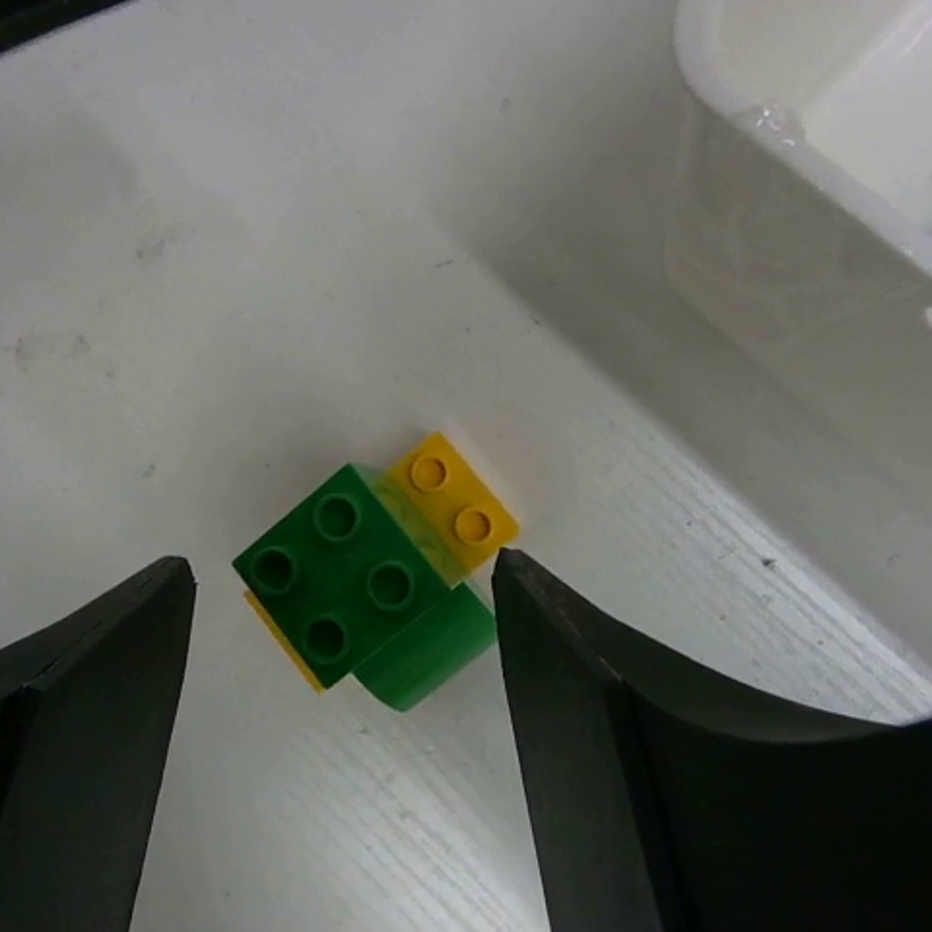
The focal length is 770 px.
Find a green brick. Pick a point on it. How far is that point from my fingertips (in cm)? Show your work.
Where the fingertips would meet: at (341, 570), depth: about 14.9 cm
Green brick: at (336, 571), depth: about 14.4 cm
Ahead = object depth - fingertip depth = 14.4 - 14.9 = -0.5 cm
Right of the fingertips: about -0.1 cm
Down from the fingertips: about 0.0 cm
Distance = sqrt(ahead^2 + right^2 + down^2) = sqrt((-0.5)^2 + (-0.1)^2 + 0.0^2) = 0.5 cm
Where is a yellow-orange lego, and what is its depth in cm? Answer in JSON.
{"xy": [435, 476], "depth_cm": 18.1}
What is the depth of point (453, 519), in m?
0.18
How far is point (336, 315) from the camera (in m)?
0.21
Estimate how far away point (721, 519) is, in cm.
18.5
